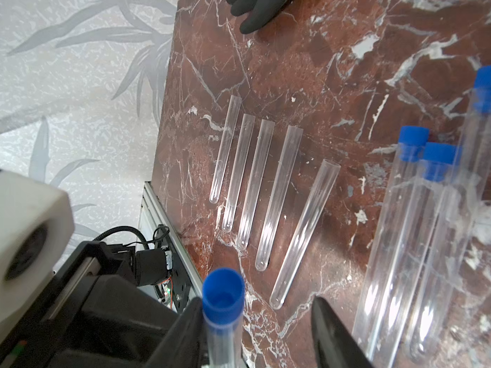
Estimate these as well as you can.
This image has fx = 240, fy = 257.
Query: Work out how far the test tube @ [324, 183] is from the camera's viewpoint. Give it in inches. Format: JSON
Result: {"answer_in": 8.1}
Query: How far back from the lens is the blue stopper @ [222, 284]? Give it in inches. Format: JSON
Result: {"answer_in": 3.4}
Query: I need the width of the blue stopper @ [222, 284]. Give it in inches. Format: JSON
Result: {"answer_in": 0.6}
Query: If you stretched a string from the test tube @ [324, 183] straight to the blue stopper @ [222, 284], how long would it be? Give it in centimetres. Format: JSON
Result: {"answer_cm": 14.1}
